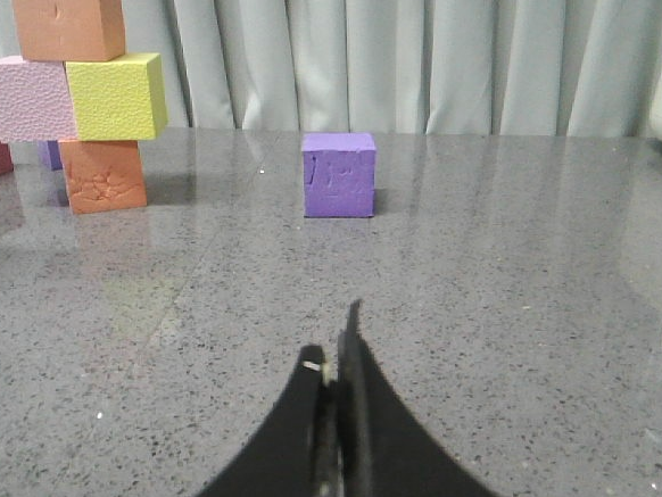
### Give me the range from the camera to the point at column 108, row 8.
about 42.0 cm

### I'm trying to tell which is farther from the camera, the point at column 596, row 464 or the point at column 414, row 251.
the point at column 414, row 251

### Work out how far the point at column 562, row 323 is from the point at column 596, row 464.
about 10.7 cm

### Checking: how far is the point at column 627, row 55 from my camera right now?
about 69.6 cm

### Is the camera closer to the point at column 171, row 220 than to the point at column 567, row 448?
no

